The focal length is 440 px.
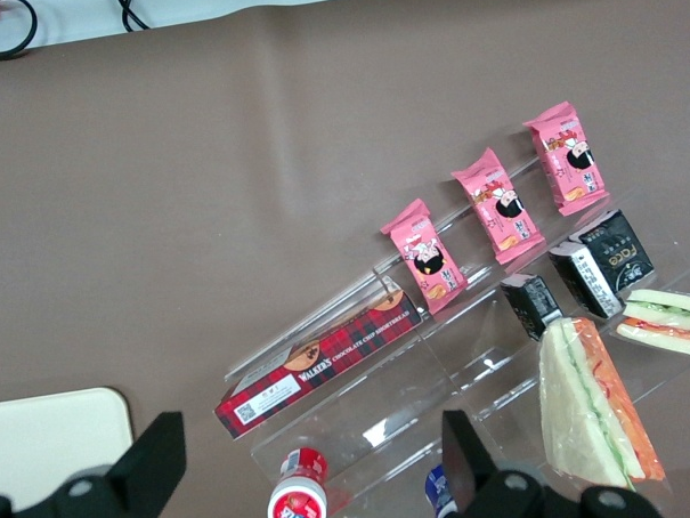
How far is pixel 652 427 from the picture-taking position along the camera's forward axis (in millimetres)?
569

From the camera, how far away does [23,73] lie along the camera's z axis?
57.1 cm

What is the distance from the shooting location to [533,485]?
0.306ft

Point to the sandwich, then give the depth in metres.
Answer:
[666, 318], 0.386 metres

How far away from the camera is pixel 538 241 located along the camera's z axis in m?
0.512

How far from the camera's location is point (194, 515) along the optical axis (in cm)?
57.7

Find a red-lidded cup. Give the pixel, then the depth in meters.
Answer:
(300, 506), 0.402 meters

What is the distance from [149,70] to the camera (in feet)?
1.869

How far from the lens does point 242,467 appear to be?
575 mm

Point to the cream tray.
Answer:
(43, 439)

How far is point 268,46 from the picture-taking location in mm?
567

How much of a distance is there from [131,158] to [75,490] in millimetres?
555

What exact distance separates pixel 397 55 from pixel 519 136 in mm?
189

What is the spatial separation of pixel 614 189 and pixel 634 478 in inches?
14.94

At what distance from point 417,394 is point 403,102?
1.244ft

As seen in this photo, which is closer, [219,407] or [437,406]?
[219,407]

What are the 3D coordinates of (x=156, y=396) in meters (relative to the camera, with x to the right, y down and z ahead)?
(-0.248, 0.182, 0.575)

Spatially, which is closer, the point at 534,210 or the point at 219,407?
the point at 219,407

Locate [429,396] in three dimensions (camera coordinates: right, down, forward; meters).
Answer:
(0.110, 0.179, 0.570)

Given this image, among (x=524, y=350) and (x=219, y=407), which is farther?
(x=524, y=350)
